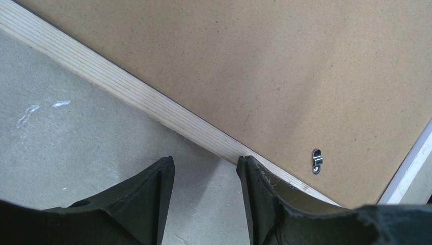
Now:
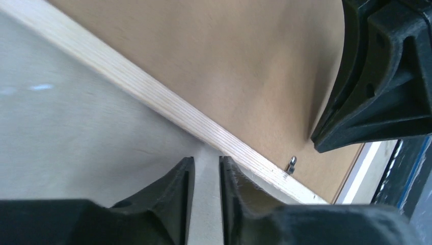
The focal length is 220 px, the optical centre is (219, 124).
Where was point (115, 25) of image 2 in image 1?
[121, 42]
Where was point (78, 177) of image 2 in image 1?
[96, 184]
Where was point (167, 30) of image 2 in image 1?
[172, 42]
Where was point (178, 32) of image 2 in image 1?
[183, 43]
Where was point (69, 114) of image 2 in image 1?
[85, 127]
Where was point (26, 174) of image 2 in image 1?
[52, 180]
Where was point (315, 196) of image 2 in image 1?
hidden
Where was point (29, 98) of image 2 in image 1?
[51, 114]
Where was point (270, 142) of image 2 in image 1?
[288, 151]
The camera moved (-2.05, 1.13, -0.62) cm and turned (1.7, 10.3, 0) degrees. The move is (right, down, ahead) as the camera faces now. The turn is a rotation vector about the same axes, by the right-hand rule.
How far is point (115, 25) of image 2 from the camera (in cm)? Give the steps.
Match in image 1: (121, 42)
Lens distortion: small
With the camera's turn undone = (121, 42) rotated by (-1.7, -10.3, 0) degrees = (70, 41)
Shift in x = 70 − 115 = -45 px
Pixels from centre = 70 − 219 = -149 px
Depth = (focal length × move right − pixels from centre × move ahead) ÷ shift = (220 × (-2.05) − (-149) × (-0.62)) ÷ (-45) = (-451 − 92.38) ÷ (-45) = -543.38 ÷ (-45) = 12.1 cm
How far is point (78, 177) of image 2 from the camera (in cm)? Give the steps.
Match in image 1: (96, 184)
Lens distortion: small
With the camera's turn undone = (96, 184) rotated by (-1.7, -10.3, 0) degrees = (36, 200)
Shift in x = 36 − 78 = -42 px
Pixels from centre = 36 − 219 = -183 px
Depth = (focal length × move right − pixels from centre × move ahead) ÷ shift = (220 × (-2.05) − (-183) × (-0.62)) ÷ (-42) = (-451 − 113.46) ÷ (-42) = -564.46 ÷ (-42) = 13.4 cm
